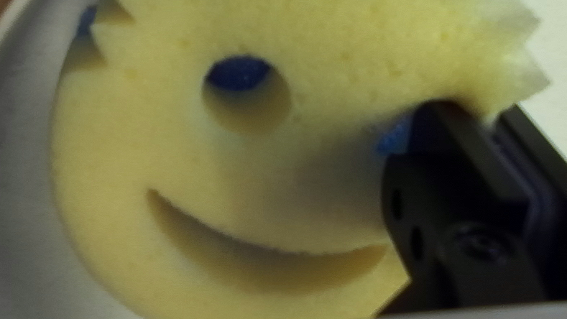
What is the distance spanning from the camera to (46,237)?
0.20m

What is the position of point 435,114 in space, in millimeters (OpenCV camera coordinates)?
(27, -8, 148)

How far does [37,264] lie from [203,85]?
8.5cm

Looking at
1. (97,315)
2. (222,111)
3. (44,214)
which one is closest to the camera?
(222,111)

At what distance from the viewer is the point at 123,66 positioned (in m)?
0.14

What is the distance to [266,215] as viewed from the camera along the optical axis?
0.17m

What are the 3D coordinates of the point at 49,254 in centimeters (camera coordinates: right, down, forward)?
(-6.4, 2.6, 20.3)

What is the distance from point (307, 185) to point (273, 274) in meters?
0.03

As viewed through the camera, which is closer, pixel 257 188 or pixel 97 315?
pixel 257 188

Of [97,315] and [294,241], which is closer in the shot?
[294,241]

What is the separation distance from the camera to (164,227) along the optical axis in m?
0.17

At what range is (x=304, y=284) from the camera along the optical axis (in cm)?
17.5

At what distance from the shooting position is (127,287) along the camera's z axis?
170 millimetres

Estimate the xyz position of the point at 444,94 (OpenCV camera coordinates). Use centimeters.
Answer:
(2.9, -1.2, 15.0)

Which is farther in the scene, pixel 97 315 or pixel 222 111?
pixel 97 315

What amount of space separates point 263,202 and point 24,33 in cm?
6.4

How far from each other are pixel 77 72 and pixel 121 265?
4.7cm

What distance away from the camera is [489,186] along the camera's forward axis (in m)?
0.13

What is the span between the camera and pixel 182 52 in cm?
14.4

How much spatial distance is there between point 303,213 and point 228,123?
1.03 inches

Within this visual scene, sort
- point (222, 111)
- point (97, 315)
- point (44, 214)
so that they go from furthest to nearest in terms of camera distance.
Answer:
point (97, 315)
point (44, 214)
point (222, 111)

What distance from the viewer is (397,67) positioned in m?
0.15

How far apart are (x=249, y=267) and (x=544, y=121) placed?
0.10 meters
